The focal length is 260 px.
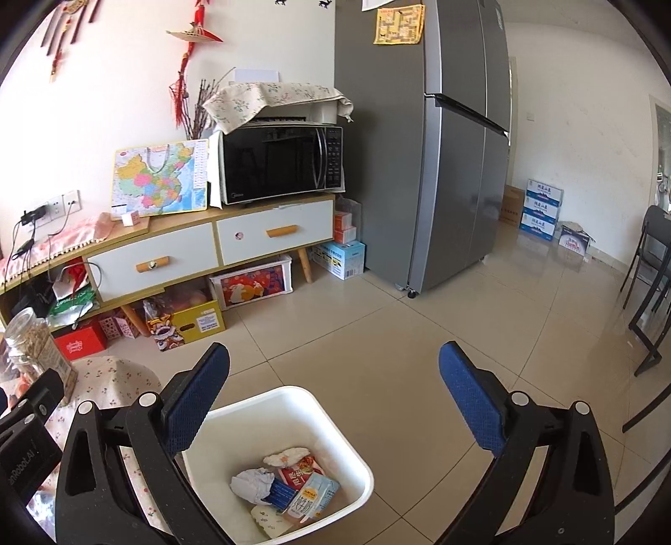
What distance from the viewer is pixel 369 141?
996mm

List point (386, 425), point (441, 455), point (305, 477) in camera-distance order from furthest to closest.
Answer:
point (386, 425) > point (441, 455) > point (305, 477)

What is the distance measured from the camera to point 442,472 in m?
0.43

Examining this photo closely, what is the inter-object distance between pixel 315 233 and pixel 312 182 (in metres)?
0.22

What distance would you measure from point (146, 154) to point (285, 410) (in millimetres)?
1001

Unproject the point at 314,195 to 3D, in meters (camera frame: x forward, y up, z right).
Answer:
(0.997, 0.309, -0.085)

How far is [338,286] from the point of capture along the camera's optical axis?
116.6 centimetres

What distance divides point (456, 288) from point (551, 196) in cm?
190.5

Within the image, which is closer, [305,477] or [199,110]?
[305,477]

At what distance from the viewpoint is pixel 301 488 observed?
38.9 centimetres

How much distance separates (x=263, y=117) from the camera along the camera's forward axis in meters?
0.74

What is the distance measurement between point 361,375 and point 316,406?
409 millimetres

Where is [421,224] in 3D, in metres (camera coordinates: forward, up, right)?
(0.931, 0.188, 0.325)

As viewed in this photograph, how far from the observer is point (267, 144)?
0.74m

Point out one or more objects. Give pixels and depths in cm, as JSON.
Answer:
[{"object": "white plastic bin", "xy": [297, 419], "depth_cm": 39.8}]

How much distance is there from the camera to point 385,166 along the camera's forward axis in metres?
0.97

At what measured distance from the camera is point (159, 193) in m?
0.78

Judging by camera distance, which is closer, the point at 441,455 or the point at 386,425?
the point at 441,455
